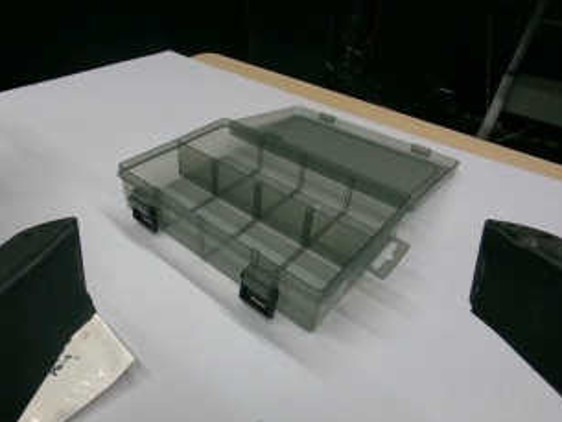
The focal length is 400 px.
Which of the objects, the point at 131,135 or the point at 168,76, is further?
the point at 168,76

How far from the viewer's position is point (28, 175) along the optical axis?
0.36 meters

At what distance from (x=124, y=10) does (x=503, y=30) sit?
1.54 m

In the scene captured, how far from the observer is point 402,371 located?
242 millimetres

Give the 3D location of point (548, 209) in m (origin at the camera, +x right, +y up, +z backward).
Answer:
(0.245, 0.002, -0.395)

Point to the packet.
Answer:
(80,373)

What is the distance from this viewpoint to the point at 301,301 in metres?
0.24

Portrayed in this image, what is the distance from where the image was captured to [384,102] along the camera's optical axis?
7.162 ft

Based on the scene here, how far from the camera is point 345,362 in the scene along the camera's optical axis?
242 millimetres

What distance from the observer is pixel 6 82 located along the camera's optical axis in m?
0.80

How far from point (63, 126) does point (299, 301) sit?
1.179ft

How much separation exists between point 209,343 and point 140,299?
5.8 cm

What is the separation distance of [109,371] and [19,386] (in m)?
0.17

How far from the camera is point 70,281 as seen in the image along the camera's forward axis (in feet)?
0.25

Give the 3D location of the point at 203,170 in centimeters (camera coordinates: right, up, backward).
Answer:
(-6.9, 3.6, -34.9)

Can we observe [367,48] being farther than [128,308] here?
Yes

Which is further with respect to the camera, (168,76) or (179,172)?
(168,76)

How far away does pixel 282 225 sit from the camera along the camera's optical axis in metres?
0.32
